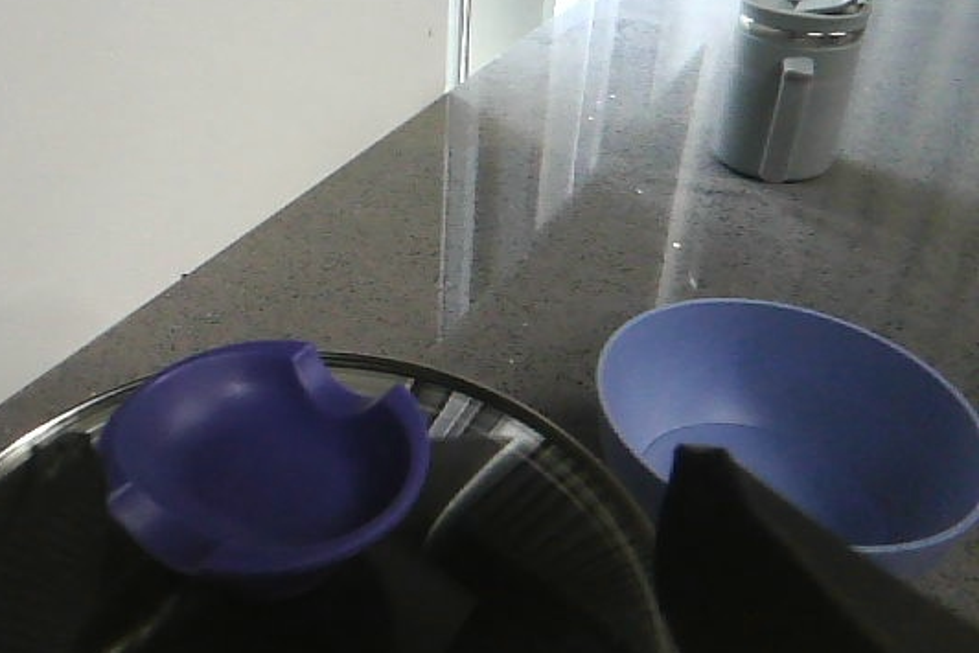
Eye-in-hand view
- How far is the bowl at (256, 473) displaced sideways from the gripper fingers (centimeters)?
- left: 2.4 centimeters
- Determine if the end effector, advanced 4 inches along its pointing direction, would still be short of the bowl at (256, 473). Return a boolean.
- false
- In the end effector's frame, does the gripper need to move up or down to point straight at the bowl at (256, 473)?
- down
